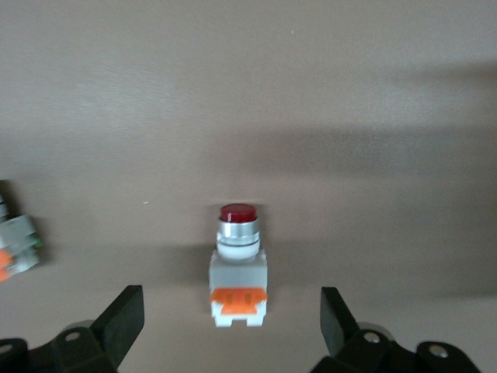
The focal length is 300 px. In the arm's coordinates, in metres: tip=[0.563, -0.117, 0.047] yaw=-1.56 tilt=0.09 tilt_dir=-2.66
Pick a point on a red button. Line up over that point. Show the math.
Red button: pixel (239, 265)
Where the gripper would land: (233, 278)
Error right in the image: about 0.004 m
Error up in the image: about 0.008 m
Image right, in the arm's axes = (cos(yaw), sin(yaw)) = (cos(-1.56), sin(-1.56)) = (0.011, -1.000)
Image up, in the arm's axes = (-sin(yaw), cos(yaw)) = (1.000, 0.011)
Move = error right * image right + error up * image up = 0.004 * (0.011, -1.000) + 0.008 * (1.000, 0.011) = (0.008, -0.004) m
Target = tip + move = (0.563, -0.117) + (0.008, -0.004) = (0.571, -0.121) m
Distance to move = sqrt(0.008^2 + (-0.004)^2) = 0.009 m
Lined up before moving (within 0.02 m)? 0.009 < 0.02, so yes
